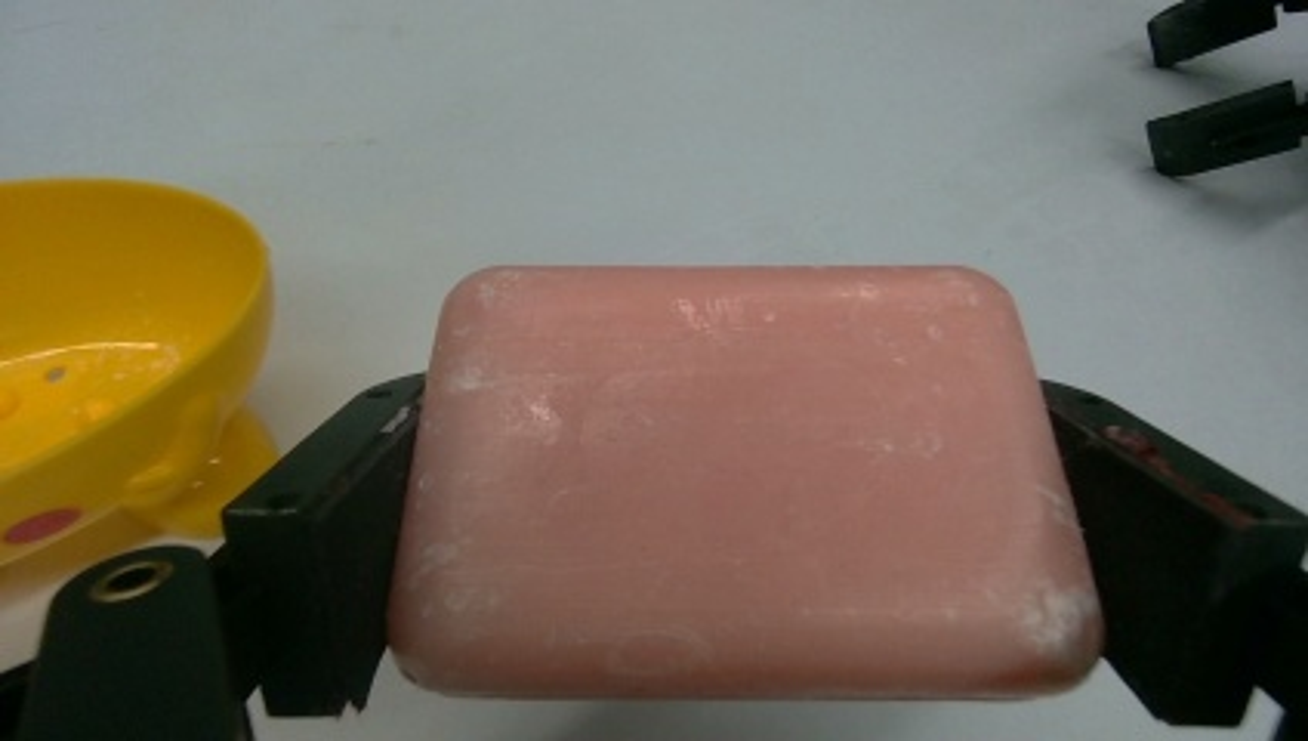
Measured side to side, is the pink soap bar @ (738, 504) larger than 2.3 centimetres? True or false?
true
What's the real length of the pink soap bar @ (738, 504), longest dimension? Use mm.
approx. 73 millimetres
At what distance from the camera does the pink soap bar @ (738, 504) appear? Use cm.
approx. 7 centimetres
